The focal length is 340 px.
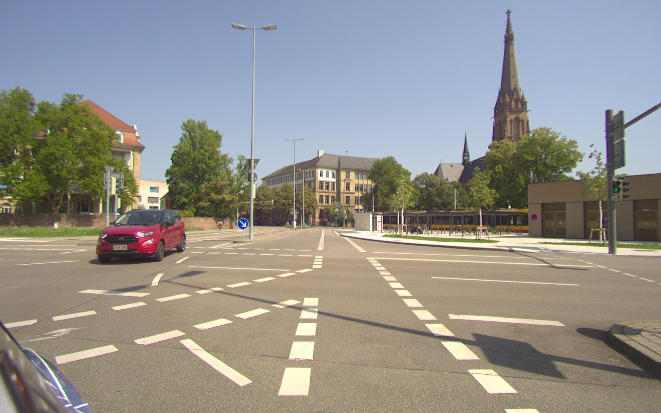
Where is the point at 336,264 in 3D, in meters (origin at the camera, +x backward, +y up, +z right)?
(-10.75, -1.79, 0.35)

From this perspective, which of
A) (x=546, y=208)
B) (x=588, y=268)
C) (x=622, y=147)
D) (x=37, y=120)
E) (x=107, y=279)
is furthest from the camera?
(x=37, y=120)

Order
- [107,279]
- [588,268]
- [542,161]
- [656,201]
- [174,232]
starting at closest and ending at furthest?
1. [107,279]
2. [588,268]
3. [174,232]
4. [656,201]
5. [542,161]

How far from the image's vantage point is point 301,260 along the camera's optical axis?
38.5 feet

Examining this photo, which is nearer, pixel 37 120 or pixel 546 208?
pixel 546 208

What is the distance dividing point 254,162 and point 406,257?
11165 millimetres

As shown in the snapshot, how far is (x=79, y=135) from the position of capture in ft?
153

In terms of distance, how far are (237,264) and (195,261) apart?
6.12ft

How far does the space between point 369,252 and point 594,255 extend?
978cm

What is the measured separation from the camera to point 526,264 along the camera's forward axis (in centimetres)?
1090

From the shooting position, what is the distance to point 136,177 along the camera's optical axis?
65.6m

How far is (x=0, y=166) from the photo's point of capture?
48.1 metres

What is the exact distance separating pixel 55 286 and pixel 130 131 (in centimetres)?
6863

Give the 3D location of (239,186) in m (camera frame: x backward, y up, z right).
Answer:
(-73.72, 4.04, -18.40)

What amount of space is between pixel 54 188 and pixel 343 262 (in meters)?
54.9

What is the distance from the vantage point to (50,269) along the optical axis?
9.62m

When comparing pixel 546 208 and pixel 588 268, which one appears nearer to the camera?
pixel 588 268

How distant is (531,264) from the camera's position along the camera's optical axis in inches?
420

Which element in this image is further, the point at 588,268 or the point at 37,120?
the point at 37,120

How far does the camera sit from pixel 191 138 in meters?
73.1

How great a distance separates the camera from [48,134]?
52.9 m

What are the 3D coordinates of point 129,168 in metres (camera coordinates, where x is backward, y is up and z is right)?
(-54.48, 5.69, -31.05)

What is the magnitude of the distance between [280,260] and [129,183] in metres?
54.4
